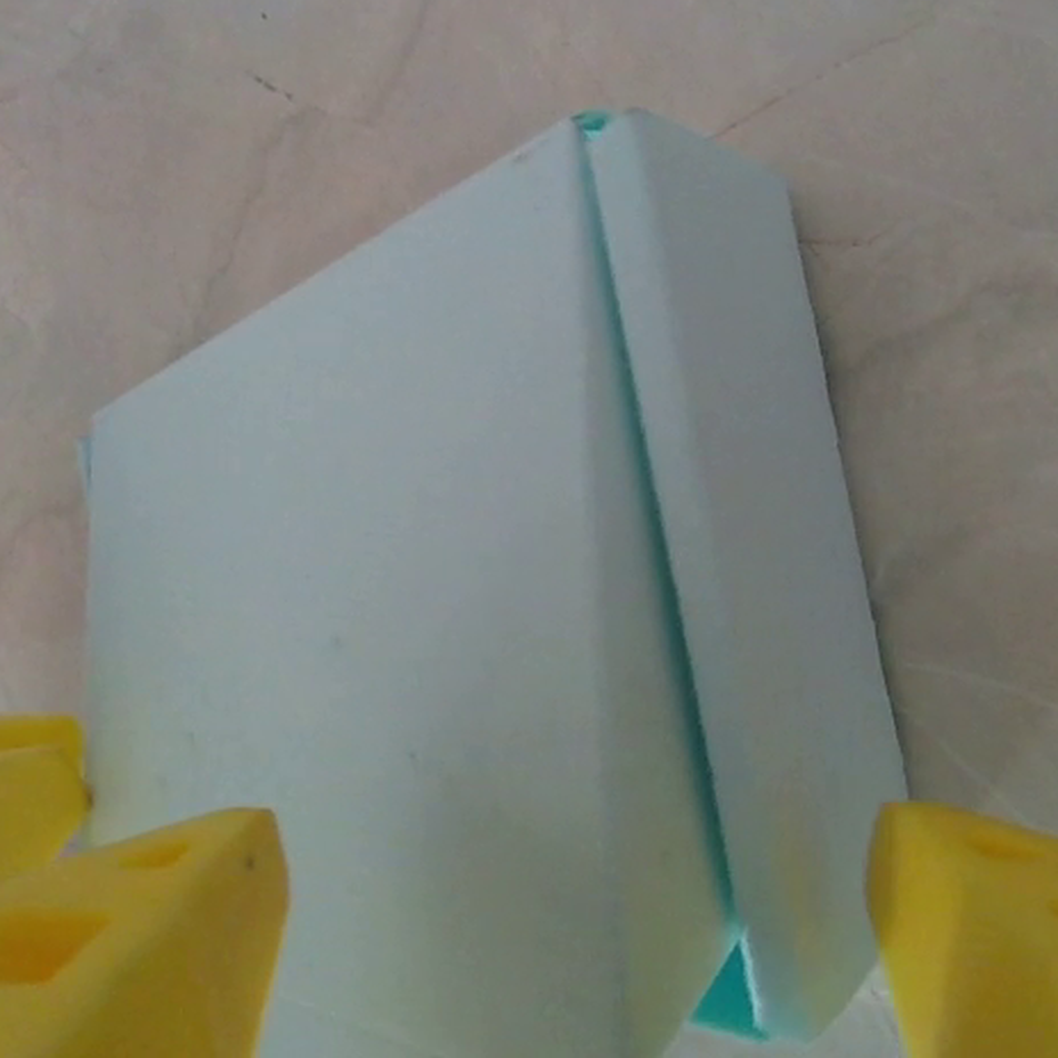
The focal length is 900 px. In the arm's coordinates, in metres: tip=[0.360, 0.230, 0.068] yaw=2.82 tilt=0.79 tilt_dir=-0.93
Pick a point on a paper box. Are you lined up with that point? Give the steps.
Paper box: pixel (368, 605)
Where the gripper would land, going straight down: (573, 851)
Error right in the image ≈ -0.043 m
Error up in the image ≈ 0.022 m
Image right, in the arm's axes = (cos(yaw), sin(yaw)) = (cos(2.82), sin(2.82)) = (-0.949, 0.316)
Image up, in the arm's axes = (-sin(yaw), cos(yaw)) = (-0.316, -0.949)
Move = error right * image right + error up * image up = -0.043 * (-0.949, 0.316) + 0.022 * (-0.316, -0.949) = (0.034, -0.034) m
Target = tip + move = (0.360, 0.230) + (0.034, -0.034) = (0.394, 0.196) m
Distance to move = sqrt(0.034^2 + (-0.034)^2) = 0.048 m
Lined up (within 0.02 m)? 0.048 >= 0.02, so no
